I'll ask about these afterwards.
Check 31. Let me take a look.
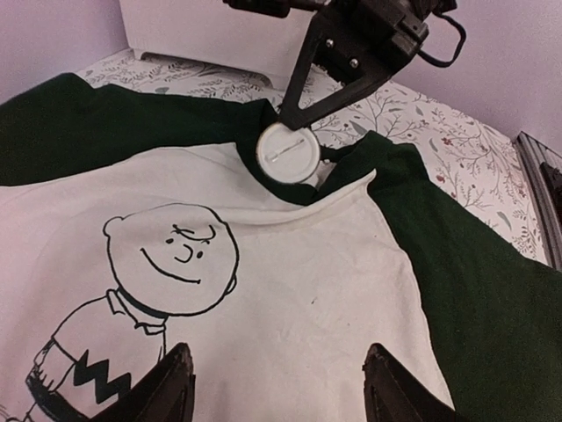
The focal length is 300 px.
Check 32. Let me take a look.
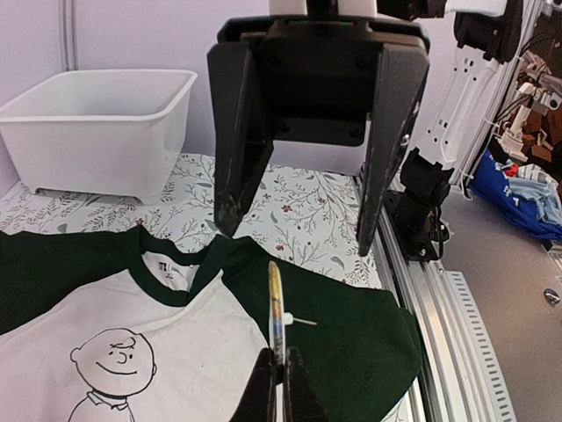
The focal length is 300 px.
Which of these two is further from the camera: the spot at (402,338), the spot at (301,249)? The spot at (301,249) is farther.
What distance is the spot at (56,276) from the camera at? 32.1 cm or so.
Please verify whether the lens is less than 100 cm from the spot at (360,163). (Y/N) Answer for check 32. Y
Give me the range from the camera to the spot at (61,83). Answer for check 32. Roughly 51.1 cm from the viewpoint.
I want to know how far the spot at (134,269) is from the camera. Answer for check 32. Close to 36.4 cm.
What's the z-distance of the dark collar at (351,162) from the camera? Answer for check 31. 24.4 cm or so.
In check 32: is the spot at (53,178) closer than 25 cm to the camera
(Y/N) N
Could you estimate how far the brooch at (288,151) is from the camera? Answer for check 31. Looks like 19.6 cm.
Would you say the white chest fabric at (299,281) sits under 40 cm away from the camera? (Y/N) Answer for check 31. Y
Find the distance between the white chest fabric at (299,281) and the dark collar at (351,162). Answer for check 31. Just about 11.2 cm.
